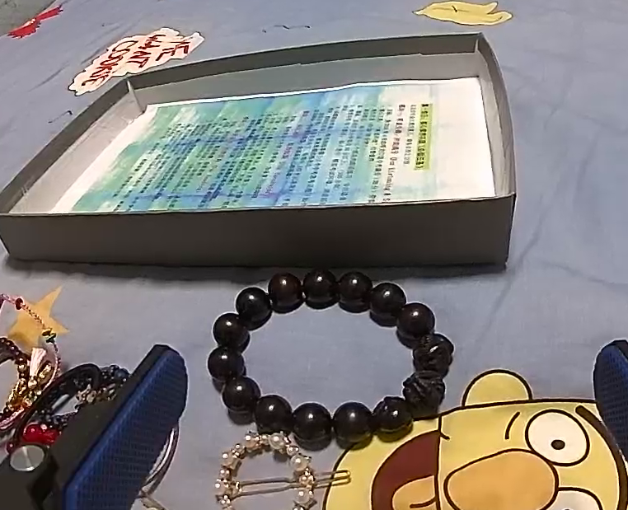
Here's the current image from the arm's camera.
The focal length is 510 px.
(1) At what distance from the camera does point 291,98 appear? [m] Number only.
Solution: 0.364
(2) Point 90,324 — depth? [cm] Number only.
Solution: 23.8
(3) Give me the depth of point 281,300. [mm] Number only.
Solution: 213
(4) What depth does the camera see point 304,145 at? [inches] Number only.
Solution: 12.2
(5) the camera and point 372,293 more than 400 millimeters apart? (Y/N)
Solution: N
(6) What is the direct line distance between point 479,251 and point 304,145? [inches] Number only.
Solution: 5.8
